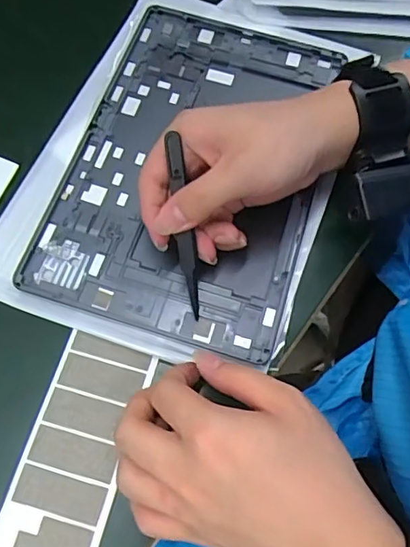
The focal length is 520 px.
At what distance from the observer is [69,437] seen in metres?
0.31

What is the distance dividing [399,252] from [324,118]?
0.22 metres

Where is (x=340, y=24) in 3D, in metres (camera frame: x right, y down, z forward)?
(0.112, -0.205, 0.424)

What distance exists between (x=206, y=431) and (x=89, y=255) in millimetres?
154

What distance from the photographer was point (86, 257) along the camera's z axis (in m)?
0.34

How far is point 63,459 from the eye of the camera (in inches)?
11.91

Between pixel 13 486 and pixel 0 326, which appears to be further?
pixel 0 326

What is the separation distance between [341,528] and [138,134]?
0.927 feet

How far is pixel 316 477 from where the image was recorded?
236 mm

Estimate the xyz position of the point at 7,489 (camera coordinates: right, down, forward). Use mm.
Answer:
(-109, 119, 298)

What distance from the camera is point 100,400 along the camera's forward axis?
1.035ft

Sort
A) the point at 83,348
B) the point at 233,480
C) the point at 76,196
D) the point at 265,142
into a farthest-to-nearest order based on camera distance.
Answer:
the point at 76,196 → the point at 83,348 → the point at 265,142 → the point at 233,480

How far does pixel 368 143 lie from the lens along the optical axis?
1.034 ft

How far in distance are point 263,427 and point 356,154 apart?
0.18 m

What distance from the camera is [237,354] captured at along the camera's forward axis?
32.1cm

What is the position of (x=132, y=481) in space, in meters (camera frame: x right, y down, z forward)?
(-0.036, 0.103, 0.266)

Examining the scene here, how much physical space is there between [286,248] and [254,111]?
95 mm

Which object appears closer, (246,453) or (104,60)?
(246,453)

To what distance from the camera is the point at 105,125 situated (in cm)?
38.1

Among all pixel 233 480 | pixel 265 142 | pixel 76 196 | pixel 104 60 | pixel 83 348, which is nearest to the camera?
pixel 233 480

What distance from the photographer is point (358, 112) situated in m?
0.30

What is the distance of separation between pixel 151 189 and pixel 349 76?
0.14m

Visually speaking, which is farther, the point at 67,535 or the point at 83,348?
the point at 83,348
